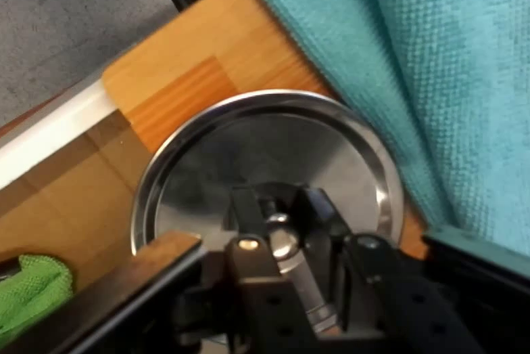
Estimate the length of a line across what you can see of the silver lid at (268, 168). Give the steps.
Real span: about 8.5 cm
Edges: (143, 174), (393, 163)
Span in pixels = sqrt((393 - 143)^2 + (174 - 163)^2) = 250 px
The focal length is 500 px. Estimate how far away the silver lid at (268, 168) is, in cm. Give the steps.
Depth = focal length * real span / span in pixels = 500 * 8.5 / 250 = 17.0 cm
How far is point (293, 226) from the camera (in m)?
0.17
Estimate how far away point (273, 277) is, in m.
0.10
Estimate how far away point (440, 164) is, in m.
0.16
